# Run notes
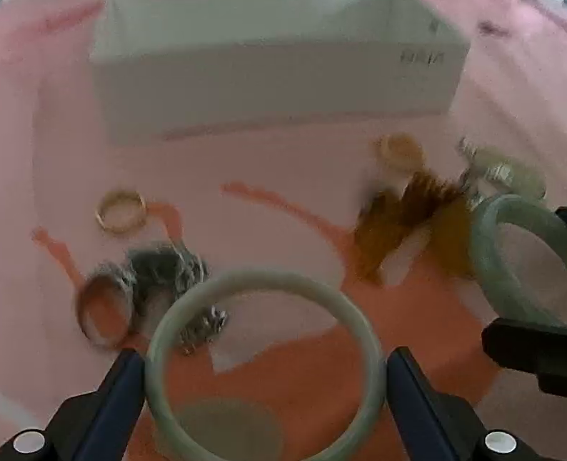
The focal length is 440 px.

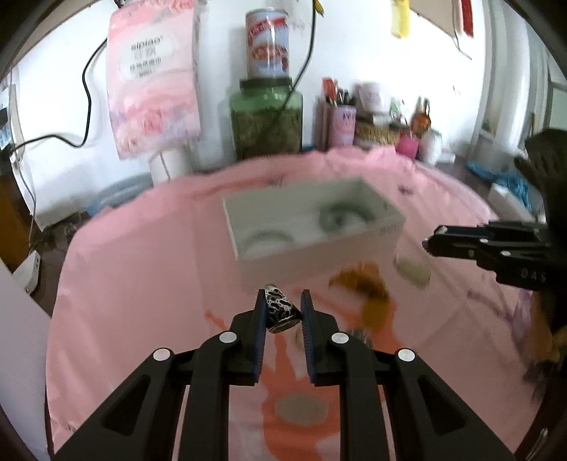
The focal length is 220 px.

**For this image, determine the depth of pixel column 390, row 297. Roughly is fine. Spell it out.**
nineteen centimetres

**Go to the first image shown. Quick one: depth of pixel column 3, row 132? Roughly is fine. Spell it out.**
twenty centimetres

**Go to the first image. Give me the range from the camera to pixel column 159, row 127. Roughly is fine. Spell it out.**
twenty centimetres

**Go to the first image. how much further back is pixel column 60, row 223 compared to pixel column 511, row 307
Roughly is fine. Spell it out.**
four centimetres

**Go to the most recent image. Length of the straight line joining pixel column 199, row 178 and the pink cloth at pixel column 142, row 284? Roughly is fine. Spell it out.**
seventeen centimetres

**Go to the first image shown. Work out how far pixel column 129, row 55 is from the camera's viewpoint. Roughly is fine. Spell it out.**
seventeen centimetres

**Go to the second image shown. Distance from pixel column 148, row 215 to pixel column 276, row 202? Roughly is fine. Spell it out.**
nineteen centimetres

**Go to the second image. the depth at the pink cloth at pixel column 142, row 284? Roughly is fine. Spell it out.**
twenty centimetres

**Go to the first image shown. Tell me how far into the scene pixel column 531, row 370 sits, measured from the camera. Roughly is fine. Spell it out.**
eleven centimetres

